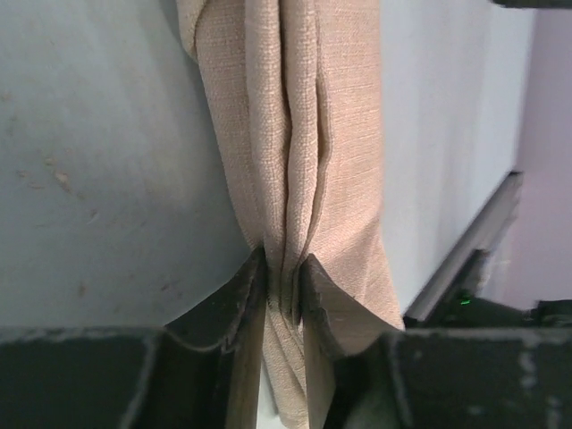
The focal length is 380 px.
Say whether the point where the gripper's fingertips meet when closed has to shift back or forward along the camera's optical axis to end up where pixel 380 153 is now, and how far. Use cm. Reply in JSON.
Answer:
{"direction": "forward", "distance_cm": 2.5}

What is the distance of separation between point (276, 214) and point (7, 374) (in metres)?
0.10

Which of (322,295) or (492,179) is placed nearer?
(322,295)

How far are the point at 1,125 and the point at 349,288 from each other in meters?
0.14

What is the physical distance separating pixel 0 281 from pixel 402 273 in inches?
9.84

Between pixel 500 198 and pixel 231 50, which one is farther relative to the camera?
pixel 500 198

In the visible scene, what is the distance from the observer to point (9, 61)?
81 mm

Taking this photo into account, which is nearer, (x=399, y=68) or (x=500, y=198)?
(x=399, y=68)

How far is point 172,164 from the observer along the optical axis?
0.12 m

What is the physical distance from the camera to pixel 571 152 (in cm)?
53.2

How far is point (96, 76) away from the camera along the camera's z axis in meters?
0.09

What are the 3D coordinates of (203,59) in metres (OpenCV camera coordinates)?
(-0.024, -0.045, 0.111)

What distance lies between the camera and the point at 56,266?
9.5cm

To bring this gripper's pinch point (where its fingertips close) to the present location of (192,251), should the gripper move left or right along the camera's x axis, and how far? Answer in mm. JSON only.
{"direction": "left", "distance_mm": 30}

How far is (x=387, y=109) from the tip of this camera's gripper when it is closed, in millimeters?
117

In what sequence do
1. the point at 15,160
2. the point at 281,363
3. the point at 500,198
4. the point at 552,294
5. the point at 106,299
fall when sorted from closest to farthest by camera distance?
1. the point at 15,160
2. the point at 106,299
3. the point at 281,363
4. the point at 500,198
5. the point at 552,294

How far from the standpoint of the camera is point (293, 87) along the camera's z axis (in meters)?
0.11

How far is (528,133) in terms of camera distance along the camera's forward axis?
1.820 feet

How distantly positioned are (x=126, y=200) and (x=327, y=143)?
67mm

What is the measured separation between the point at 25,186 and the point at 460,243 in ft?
1.30

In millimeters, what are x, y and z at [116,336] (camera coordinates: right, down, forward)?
(-15, 11, 34)

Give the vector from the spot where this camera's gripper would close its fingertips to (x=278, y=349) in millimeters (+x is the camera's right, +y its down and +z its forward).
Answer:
(-2, 36, 5)

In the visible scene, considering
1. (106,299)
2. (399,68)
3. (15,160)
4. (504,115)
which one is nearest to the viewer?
(15,160)

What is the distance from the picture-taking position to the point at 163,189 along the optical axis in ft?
0.38

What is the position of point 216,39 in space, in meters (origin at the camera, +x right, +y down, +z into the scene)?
(-0.020, -0.050, 0.109)

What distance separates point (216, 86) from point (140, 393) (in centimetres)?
9.9

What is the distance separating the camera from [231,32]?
109mm
